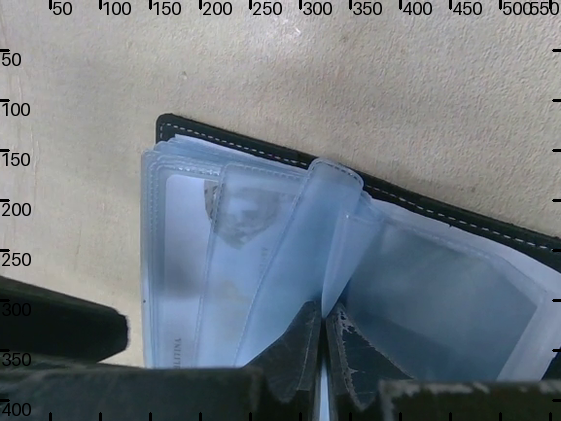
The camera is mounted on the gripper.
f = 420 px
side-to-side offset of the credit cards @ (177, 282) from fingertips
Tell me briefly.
It's 5.3 cm left.
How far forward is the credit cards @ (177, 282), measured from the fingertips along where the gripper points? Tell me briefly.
Still 1.1 cm.
